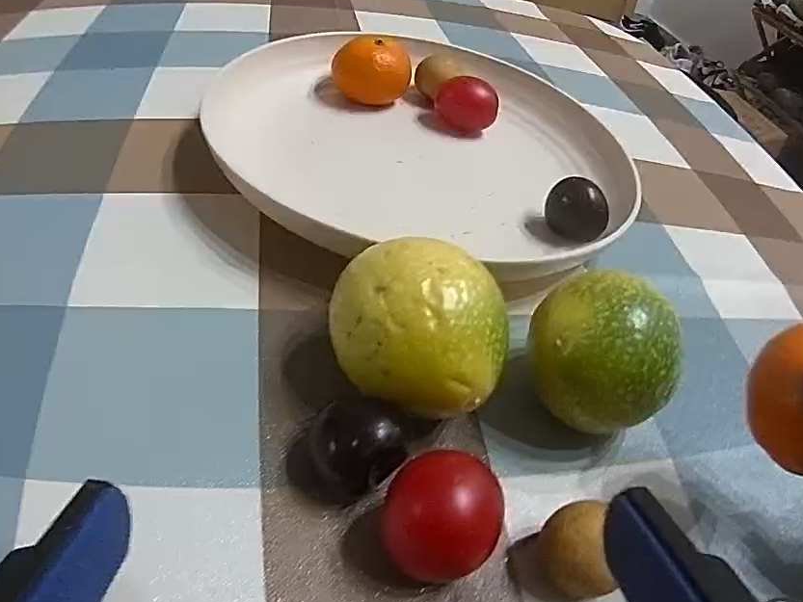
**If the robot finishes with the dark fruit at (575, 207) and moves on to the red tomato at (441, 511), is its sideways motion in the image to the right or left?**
left

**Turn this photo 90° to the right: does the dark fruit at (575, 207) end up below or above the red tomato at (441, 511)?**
below

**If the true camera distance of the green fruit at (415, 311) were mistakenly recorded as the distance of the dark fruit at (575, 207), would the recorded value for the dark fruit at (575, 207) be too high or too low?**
too low

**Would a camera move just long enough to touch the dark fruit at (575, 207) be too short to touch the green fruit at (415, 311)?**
no

